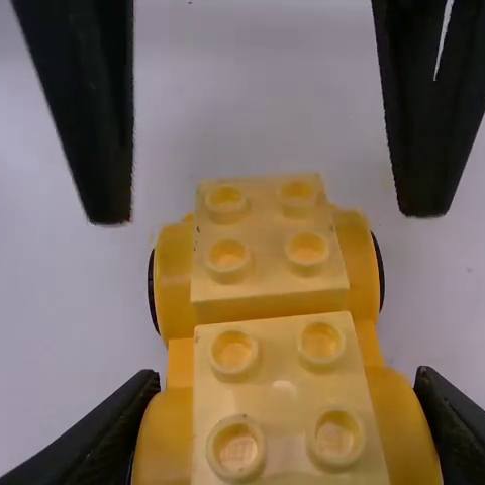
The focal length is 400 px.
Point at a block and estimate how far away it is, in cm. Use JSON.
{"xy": [283, 409], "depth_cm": 6.8}
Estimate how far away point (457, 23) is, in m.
0.07
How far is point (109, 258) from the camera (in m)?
0.14
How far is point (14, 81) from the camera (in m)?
0.20
